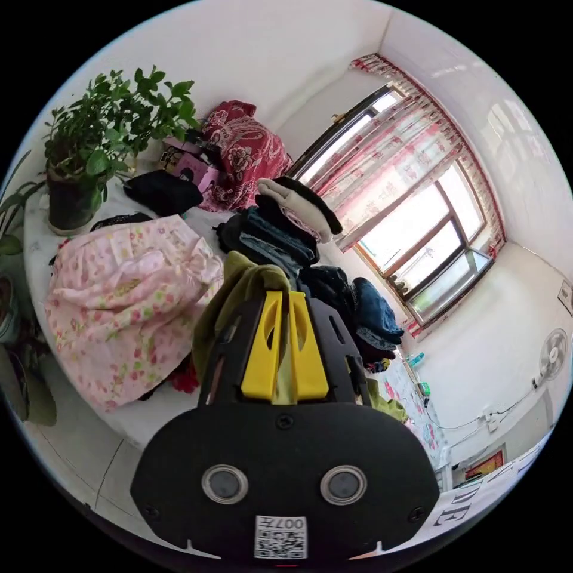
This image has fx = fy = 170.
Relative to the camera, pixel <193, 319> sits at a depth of 29.9 cm.
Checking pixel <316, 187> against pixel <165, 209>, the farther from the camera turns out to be pixel <316, 187>.
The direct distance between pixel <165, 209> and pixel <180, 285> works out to 64.2 cm.
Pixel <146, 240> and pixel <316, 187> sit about 207.6 cm from each other.
